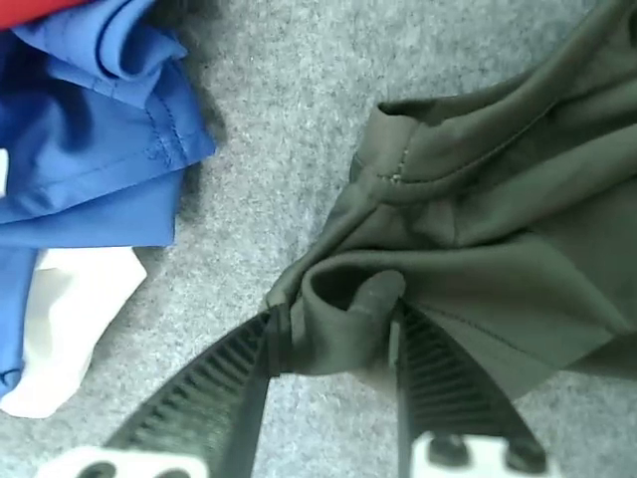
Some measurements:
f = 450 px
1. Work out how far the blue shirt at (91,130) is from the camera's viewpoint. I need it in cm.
That's 14.5cm.
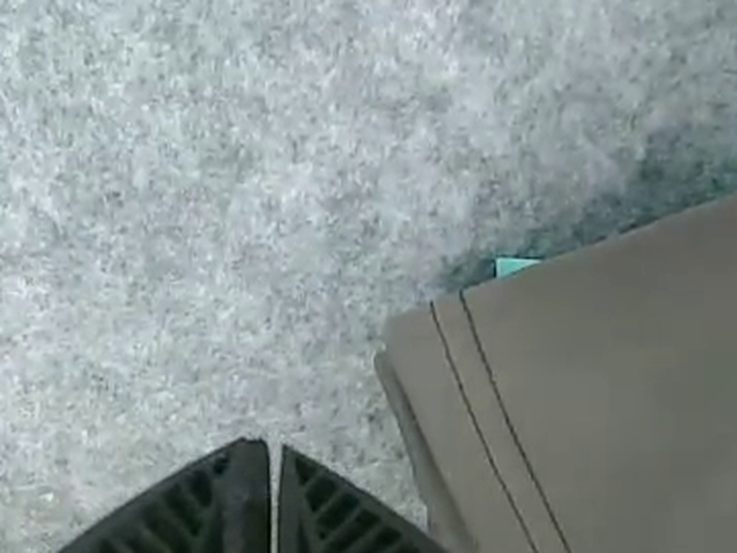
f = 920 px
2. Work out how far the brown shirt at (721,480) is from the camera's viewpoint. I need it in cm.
That's 20.9cm.
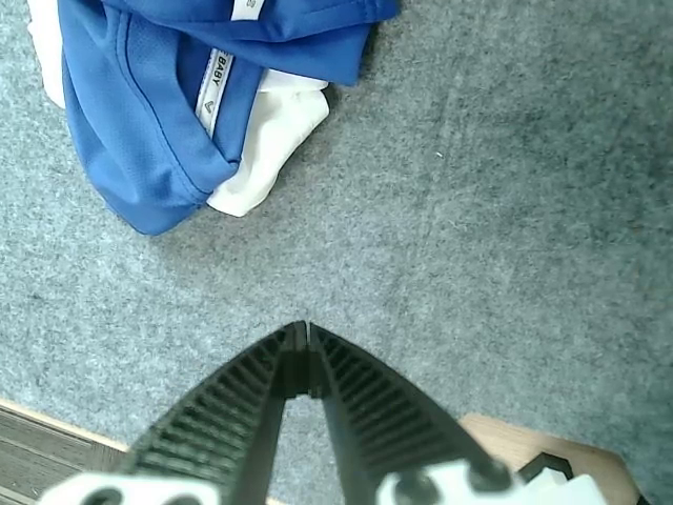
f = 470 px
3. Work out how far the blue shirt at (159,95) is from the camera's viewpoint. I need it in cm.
That's 21.1cm.
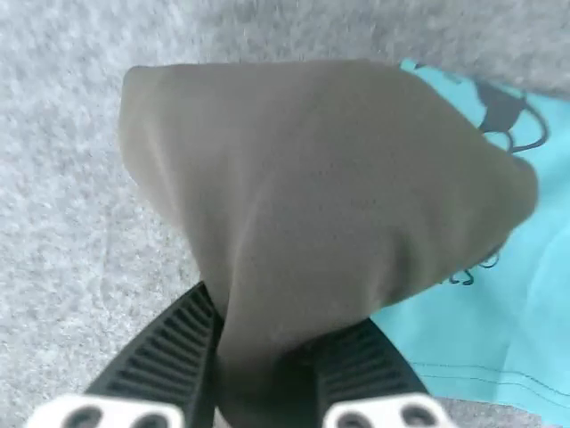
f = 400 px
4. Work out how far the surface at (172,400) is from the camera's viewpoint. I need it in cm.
That's 8.0cm.
